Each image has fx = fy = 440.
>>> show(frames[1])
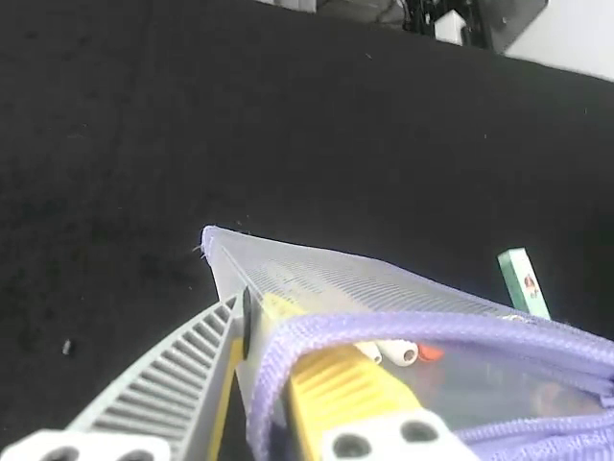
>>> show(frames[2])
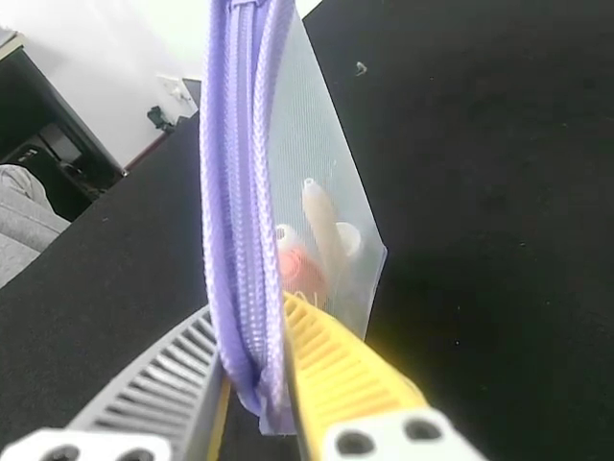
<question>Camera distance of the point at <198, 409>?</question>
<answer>I'd say 3.4in.</answer>
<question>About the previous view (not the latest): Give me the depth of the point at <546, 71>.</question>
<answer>Close to 16.5in.</answer>
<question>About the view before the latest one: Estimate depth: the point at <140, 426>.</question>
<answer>Somewhere near 3.1in.</answer>
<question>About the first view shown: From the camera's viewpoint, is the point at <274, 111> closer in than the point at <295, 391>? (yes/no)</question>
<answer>No</answer>
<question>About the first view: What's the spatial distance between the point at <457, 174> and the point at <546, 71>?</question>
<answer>About 6.0in.</answer>
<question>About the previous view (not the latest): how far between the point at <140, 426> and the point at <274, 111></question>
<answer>They're about 12.2in apart.</answer>
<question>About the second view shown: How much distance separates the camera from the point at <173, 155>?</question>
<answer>18.7in or so.</answer>
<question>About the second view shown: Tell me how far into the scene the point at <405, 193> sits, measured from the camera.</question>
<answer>The depth is 13.2in.</answer>
